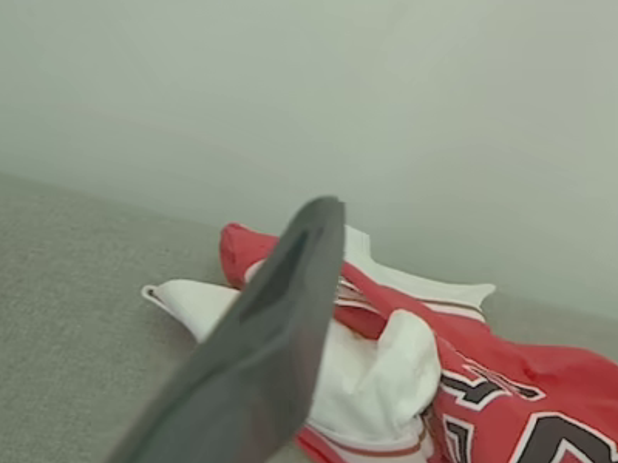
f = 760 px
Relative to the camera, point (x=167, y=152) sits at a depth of 61 cm.
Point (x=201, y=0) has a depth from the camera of 55 cm.
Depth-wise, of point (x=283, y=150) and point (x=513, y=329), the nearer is point (x=513, y=329).
